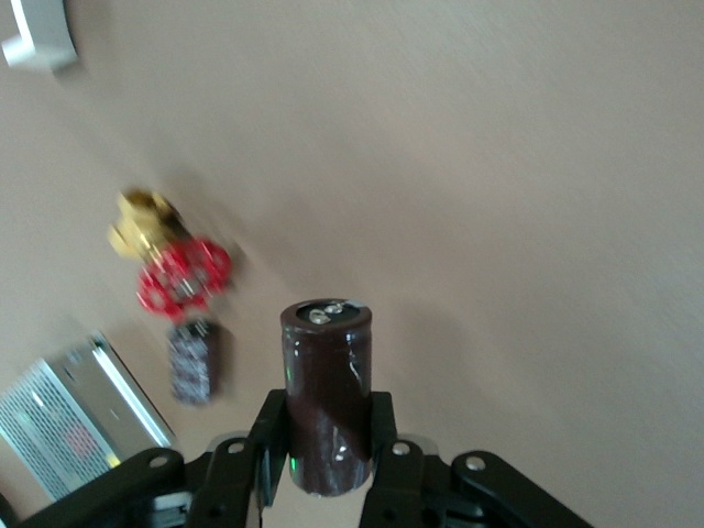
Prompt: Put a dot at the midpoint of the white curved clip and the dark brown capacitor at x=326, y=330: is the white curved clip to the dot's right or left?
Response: left

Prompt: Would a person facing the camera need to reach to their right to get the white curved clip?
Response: yes

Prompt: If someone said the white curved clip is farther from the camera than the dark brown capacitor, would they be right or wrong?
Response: right

